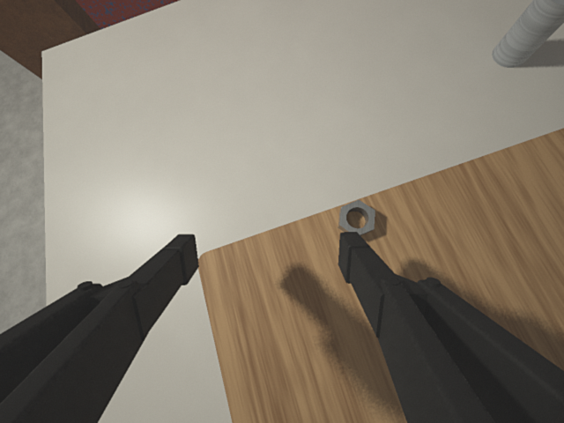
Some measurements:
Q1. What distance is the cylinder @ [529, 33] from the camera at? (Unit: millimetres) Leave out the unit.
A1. 188

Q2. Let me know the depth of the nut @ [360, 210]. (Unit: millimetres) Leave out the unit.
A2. 195

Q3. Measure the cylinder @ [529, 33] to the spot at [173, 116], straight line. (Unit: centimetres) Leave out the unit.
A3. 31.3

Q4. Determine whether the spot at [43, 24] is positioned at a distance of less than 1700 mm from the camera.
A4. yes

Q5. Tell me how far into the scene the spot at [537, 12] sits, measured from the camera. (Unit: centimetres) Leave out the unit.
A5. 17.7

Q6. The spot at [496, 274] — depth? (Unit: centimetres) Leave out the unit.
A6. 17.9

